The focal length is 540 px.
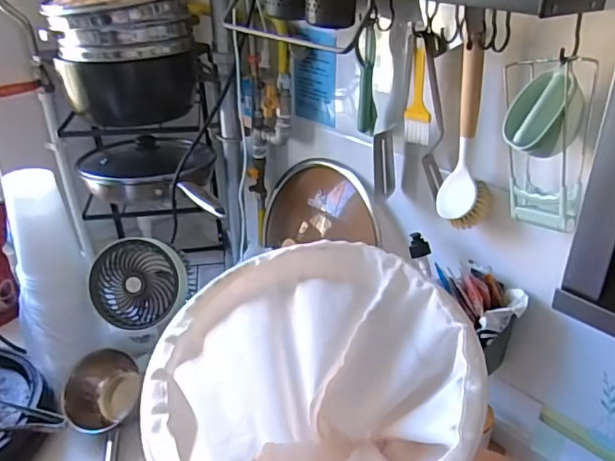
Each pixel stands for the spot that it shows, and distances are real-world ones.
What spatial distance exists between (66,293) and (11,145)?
1.480 feet

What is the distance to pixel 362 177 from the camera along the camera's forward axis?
0.91 metres

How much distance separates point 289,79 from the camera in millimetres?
943

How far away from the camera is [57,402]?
0.86 meters

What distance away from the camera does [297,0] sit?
30.61 inches

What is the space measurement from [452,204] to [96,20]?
61.8 cm

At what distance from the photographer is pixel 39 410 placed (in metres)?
0.80

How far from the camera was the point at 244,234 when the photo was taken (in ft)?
3.82

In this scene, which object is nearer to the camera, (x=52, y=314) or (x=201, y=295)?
(x=201, y=295)

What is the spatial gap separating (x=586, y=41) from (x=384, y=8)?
28.3 cm

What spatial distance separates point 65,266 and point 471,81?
1.980ft

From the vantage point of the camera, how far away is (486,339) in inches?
28.02

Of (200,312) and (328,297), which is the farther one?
(328,297)

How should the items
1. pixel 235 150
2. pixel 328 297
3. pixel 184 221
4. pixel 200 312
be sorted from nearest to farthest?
pixel 200 312
pixel 328 297
pixel 235 150
pixel 184 221

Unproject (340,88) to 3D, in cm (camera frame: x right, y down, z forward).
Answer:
(5.7, -23.1, 89.2)

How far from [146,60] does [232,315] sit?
26.77 inches

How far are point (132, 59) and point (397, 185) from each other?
47.1cm

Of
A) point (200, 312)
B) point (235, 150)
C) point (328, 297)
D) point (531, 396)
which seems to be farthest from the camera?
point (235, 150)

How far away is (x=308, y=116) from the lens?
97.6cm

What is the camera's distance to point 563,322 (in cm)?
70.9

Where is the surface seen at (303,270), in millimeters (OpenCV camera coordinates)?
(-2, 28, 370)

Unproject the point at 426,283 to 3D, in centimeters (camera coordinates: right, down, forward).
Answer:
(7.5, 3.3, 33.4)
